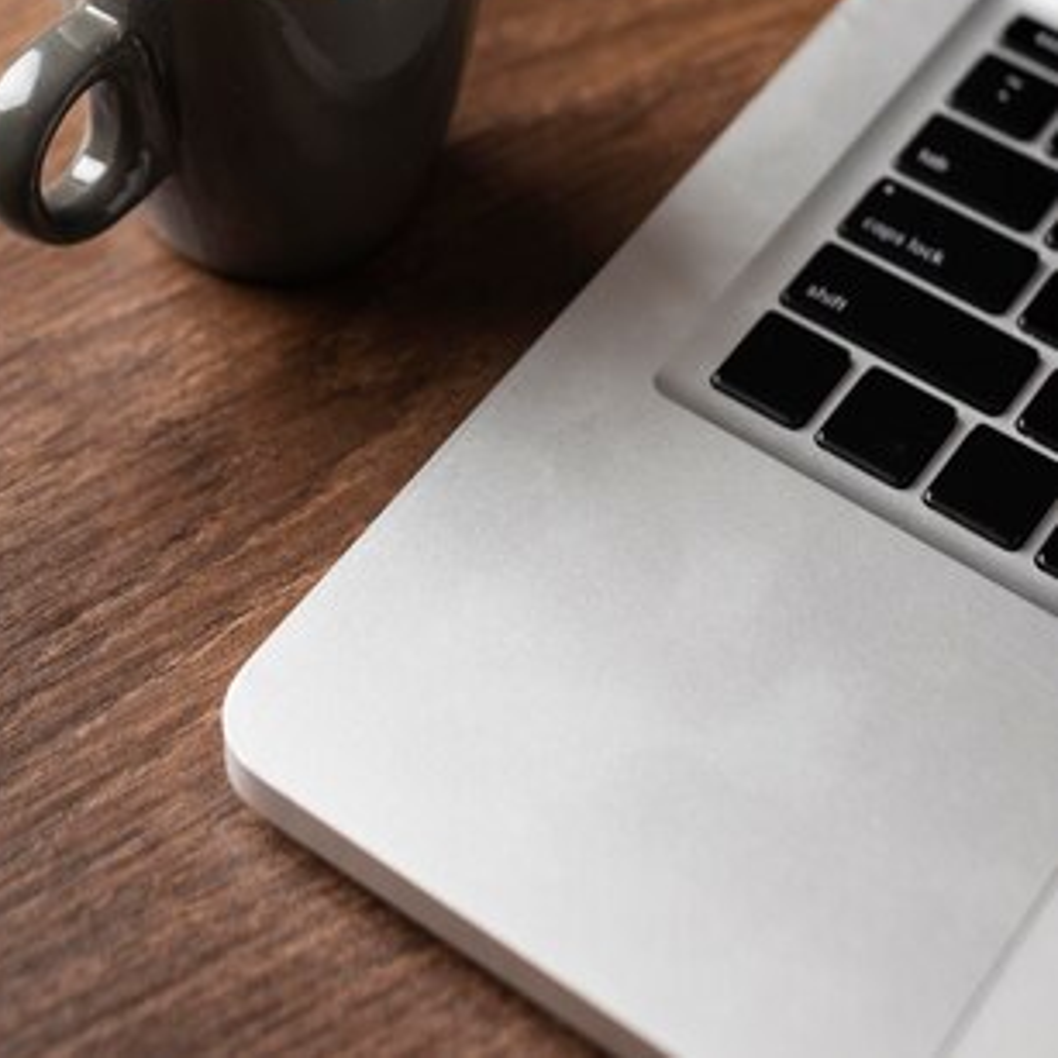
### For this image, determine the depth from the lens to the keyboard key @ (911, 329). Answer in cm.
72.0 centimetres

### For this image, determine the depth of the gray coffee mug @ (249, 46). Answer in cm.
70.0 centimetres

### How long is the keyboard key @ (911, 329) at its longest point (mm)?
42 millimetres

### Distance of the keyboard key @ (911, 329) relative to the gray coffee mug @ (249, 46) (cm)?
12.4 centimetres

